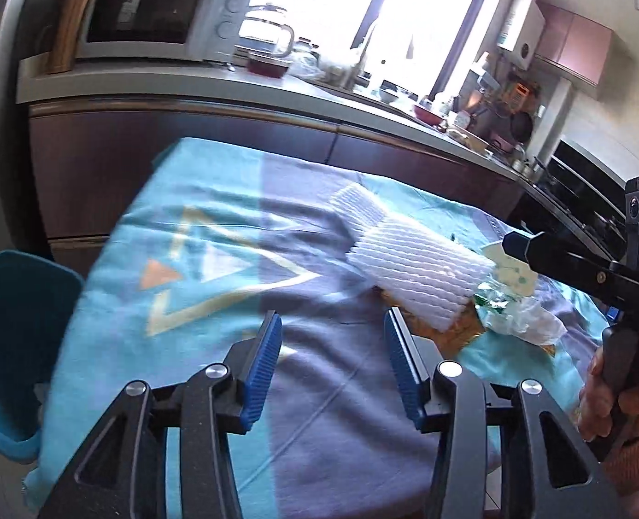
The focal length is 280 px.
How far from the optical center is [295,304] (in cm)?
21.2

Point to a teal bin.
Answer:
(8,351)

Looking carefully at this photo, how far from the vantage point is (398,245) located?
242mm

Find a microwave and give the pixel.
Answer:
[146, 14]

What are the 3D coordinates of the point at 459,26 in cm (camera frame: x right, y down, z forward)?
(88.4, -149.1, 118.9)

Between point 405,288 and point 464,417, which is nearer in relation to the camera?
point 464,417

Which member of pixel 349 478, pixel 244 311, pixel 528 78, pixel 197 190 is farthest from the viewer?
pixel 528 78

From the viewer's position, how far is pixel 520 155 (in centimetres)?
157.9

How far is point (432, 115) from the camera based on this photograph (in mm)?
1132

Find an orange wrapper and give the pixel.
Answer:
[450, 332]

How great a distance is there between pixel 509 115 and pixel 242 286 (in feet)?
7.534

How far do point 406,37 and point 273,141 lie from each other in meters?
0.758

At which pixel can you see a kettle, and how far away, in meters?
[266, 33], 0.722 meters

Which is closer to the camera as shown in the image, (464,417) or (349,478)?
(464,417)

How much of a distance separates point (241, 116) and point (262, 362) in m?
0.550

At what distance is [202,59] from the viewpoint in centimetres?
52.4

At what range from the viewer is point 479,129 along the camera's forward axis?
1632 millimetres

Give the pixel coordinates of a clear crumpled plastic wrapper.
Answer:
[524, 319]

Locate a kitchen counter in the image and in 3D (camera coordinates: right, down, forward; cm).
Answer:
[238,88], at (-16.3, -33.0, 46.5)

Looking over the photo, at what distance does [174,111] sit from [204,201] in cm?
32.0

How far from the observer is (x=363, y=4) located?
3.055 ft

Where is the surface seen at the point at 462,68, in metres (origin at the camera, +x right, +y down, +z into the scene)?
(0.909, -1.221, 1.344)

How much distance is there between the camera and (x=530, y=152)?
5.150 feet
